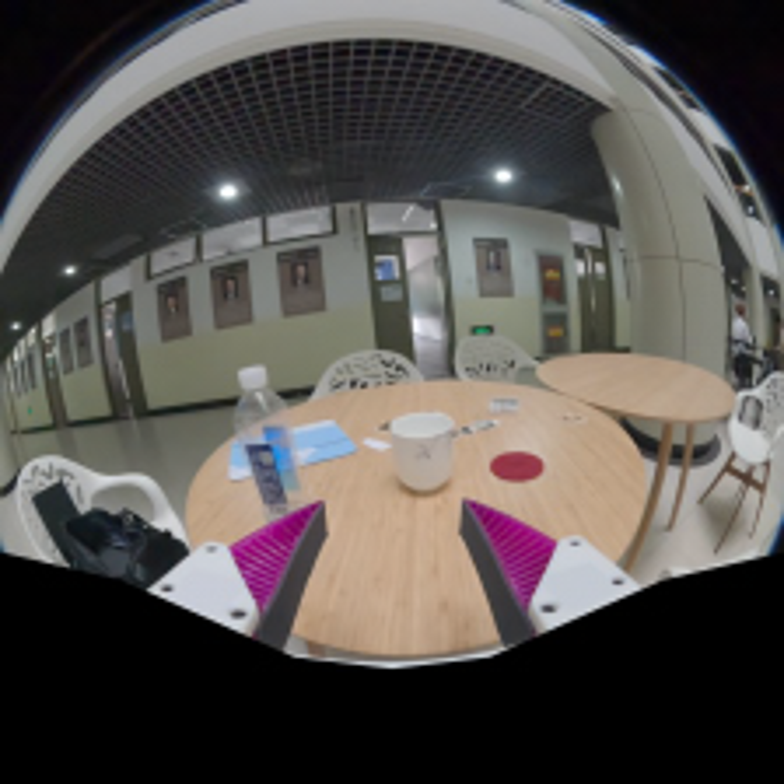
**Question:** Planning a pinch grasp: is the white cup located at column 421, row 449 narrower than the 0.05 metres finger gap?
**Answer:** no

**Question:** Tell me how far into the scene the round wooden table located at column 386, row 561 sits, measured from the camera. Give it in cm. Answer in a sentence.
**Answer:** Relative to the camera, the round wooden table located at column 386, row 561 sits at a depth of 29.4 centimetres.

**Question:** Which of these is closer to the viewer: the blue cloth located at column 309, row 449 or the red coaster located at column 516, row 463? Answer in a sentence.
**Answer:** In the depth comparison of the blue cloth located at column 309, row 449 and the red coaster located at column 516, row 463, the closer one is the red coaster.

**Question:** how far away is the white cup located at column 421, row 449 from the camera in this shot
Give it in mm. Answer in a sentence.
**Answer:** The white cup located at column 421, row 449 appears at a camera distance of 385 millimetres.

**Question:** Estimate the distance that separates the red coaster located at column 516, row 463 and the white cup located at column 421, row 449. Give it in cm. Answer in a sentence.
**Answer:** The real-world distance between the red coaster located at column 516, row 463 and the white cup located at column 421, row 449 is approximately 18.5 centimetres.

